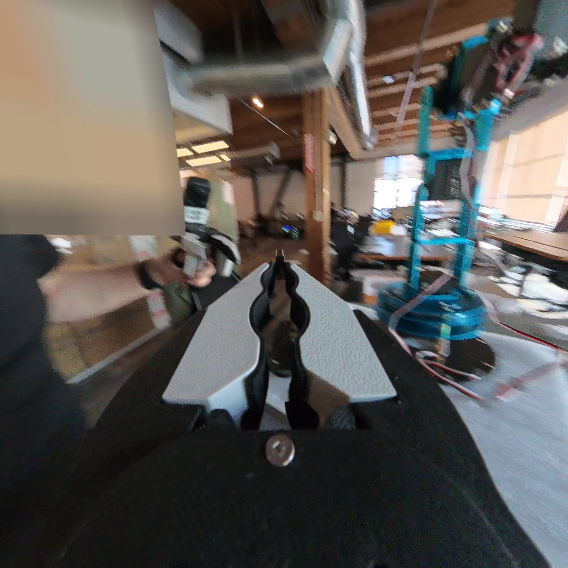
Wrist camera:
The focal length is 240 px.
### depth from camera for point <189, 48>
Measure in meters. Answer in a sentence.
The distance from the camera to point <189, 48> is 2.849 m.

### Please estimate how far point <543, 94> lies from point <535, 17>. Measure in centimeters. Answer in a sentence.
As the crow flies, point <543, 94> to point <535, 17> is 777.7 cm.

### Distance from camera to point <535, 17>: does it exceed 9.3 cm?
yes

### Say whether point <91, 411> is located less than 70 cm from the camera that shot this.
no

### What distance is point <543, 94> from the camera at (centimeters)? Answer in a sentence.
From where the picture was taken, point <543, 94> is about 488.4 cm away.

